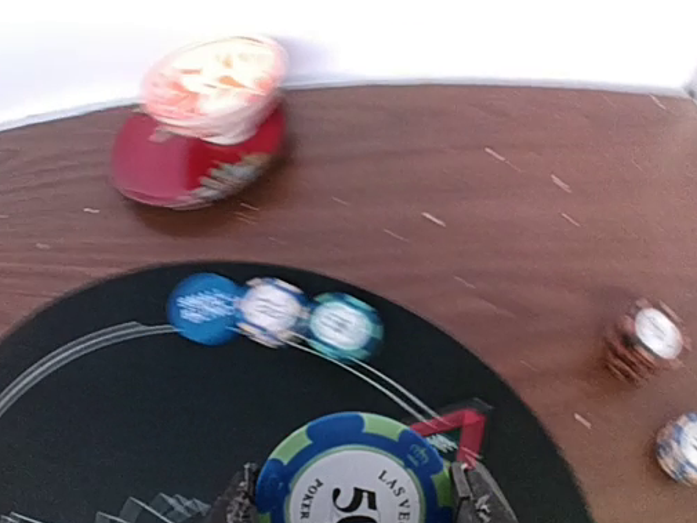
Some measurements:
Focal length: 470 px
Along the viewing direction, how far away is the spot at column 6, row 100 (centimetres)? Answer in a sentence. Looking through the camera, the spot at column 6, row 100 is about 43.1 centimetres away.
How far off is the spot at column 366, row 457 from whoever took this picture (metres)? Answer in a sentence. The depth of the spot at column 366, row 457 is 0.085 metres.
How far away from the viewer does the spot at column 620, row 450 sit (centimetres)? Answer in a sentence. In camera coordinates, the spot at column 620, row 450 has a depth of 23.7 centimetres.
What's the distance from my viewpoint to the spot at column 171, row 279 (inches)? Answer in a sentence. The distance between the lens and the spot at column 171, row 279 is 12.3 inches.
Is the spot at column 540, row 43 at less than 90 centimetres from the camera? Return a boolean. true
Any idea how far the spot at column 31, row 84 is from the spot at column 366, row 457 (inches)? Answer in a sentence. The vector from the spot at column 31, row 84 to the spot at column 366, row 457 has a length of 21.5 inches.
